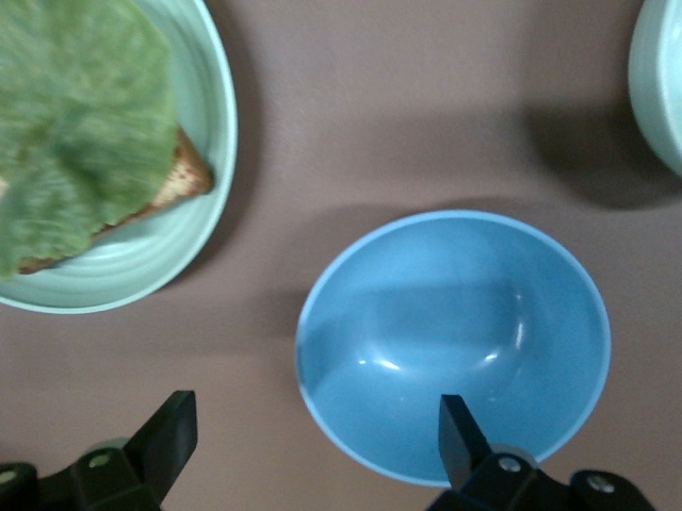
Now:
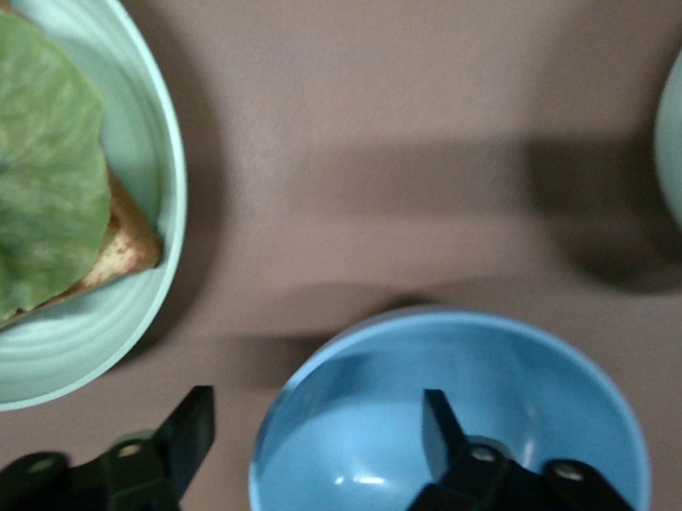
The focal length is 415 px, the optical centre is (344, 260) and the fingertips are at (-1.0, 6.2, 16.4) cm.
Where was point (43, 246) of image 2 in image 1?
[119, 173]
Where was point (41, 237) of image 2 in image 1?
[118, 165]
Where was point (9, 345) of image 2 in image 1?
[86, 264]
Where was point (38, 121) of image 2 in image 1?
[114, 67]
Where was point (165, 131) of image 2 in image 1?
[215, 75]
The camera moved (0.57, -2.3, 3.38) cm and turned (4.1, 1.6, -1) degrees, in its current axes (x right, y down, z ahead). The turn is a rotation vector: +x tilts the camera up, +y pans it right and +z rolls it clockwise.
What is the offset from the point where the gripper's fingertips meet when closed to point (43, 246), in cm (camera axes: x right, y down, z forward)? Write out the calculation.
Match in image 1: (119, 173)
Lens distortion: small
Corrected for the turn = (119, 173) rotated by (-4.1, -1.6, 1) degrees = (108, 198)
Disparity in x = 108 − 43 = 65 px
Pixels from centre = 108 − 344 = -236 px
Depth = (focal length × move right − pixels from centre × move ahead) / disparity = (415 × 0.57 − (-236) × 3.38) / 65 = (236.55 − (-797.68)) / 65 = 1034.23 / 65 = 15.9 cm
Right of the camera ≈ -11.7 cm
Down from the camera ≈ -0.5 cm
Offset = (right, down, depth) − fingertips = (-11.7, -0.5, 15.9) − (-1.0, 6.2, 16.4) = (-10.7, -6.7, -0.5) cm
Would closing now pinch that exact spot? no
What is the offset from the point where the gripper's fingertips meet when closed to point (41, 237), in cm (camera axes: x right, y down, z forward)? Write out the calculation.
Match in image 1: (118, 165)
Lens distortion: small
Corrected for the turn = (118, 165) rotated by (-4.1, -1.6, 1) degrees = (108, 191)
Disparity in x = 108 − 41 = 67 px
Pixels from centre = 108 − 344 = -236 px
Depth = (focal length × move right − pixels from centre × move ahead) / disparity = (415 × 0.57 − (-236) × 3.38) / 67 = (236.55 − (-797.68)) / 67 = 1034.23 / 67 = 15.4 cm
Right of the camera ≈ -11.4 cm
Down from the camera ≈ -0.8 cm
Offset = (right, down, depth) − fingertips = (-11.4, -0.8, 15.4) − (-1.0, 6.2, 16.4) = (-10.4, -7.0, -1.0) cm
Would closing now pinch that exact spot? no
